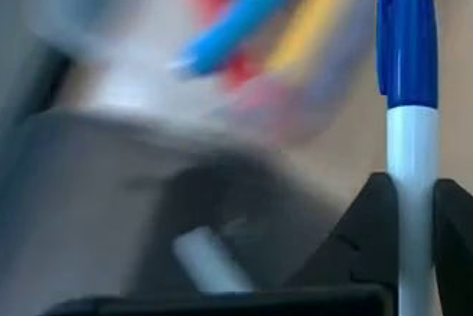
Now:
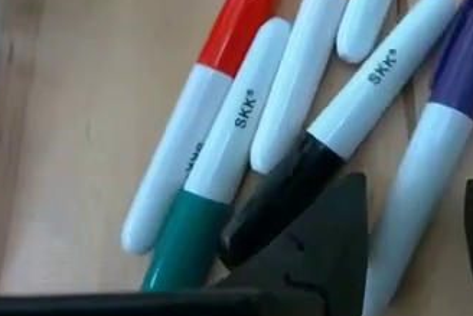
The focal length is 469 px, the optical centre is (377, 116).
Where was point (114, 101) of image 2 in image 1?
out of view
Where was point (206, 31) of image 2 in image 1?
out of view
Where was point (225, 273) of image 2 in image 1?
on the gripper
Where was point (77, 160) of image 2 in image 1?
out of view
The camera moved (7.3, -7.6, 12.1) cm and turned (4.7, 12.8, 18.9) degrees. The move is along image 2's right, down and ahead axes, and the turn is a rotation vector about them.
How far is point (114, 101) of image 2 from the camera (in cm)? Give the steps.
In image 1: out of view, so can't triangulate
Depth ≈ 13.5 cm
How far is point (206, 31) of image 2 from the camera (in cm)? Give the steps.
In image 1: out of view, so can't triangulate
Depth ≈ 13.6 cm
